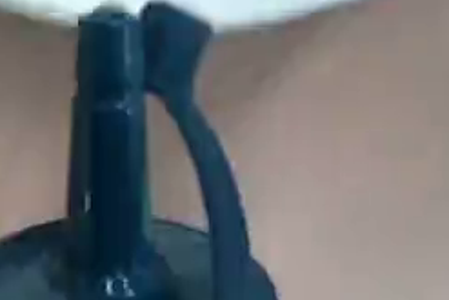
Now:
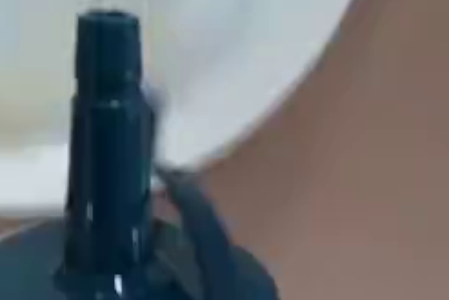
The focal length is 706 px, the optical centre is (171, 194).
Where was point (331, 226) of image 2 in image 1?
[391, 108]
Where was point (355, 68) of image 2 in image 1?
out of view
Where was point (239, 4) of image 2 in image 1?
out of view
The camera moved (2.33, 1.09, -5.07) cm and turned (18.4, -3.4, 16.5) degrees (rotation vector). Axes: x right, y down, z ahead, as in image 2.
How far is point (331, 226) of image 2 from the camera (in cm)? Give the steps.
In image 1: (391, 108)
Lens distortion: small
Without the rotation = (391, 108) rotated by (-18.4, 3.4, -16.5) degrees = (436, 267)
Parallax in x = 436 - 331 = 105 px
Pixels from centre = 436 - 171 = 265 px
Depth = (focal length · move right - pixels from centre · move ahead) / parallax = (706 · 2.33 - 265 · (-5.07)) / 105 = (1644.98 - (-1343.55)) / 105 = 2988.53 / 105 = 28.5 cm
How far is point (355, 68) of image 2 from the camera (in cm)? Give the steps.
In image 1: out of view, so can't triangulate
Estimated depth ≈ 25.1 cm
